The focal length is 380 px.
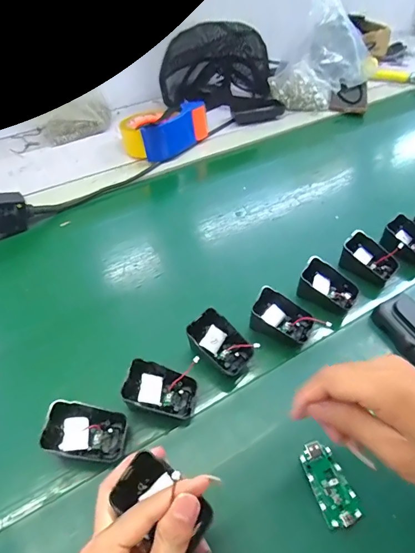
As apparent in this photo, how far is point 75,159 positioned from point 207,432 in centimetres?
57.2

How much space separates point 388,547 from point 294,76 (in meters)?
0.801

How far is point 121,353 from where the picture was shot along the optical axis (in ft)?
2.545

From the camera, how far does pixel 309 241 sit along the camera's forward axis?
0.623 metres

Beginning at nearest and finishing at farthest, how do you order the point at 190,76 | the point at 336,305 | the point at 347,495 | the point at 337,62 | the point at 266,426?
the point at 347,495 < the point at 266,426 < the point at 336,305 < the point at 337,62 < the point at 190,76

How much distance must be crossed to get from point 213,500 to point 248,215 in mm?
377

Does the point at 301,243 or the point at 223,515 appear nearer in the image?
the point at 223,515

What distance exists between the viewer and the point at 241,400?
1.242ft

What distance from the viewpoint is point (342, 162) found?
861 millimetres

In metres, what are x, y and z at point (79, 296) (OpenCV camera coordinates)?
(-0.249, 0.039, 0.744)

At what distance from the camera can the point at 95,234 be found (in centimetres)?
74.0

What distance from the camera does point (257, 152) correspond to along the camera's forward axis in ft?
3.031

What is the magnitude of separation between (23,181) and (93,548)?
607mm

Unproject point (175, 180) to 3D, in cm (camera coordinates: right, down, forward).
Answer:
(-6.1, -18.4, 73.5)

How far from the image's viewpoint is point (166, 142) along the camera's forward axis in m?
0.684

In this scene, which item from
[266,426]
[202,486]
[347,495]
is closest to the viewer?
[202,486]

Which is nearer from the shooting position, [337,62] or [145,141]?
[145,141]

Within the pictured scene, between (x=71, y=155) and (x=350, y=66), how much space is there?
560 millimetres

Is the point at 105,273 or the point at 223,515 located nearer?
the point at 223,515

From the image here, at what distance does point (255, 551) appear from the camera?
36.3 centimetres

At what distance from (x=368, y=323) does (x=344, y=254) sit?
3.79 inches

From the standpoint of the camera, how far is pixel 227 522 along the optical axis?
37.5 cm

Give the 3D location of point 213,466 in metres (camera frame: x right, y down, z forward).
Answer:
(0.006, 0.170, 0.339)
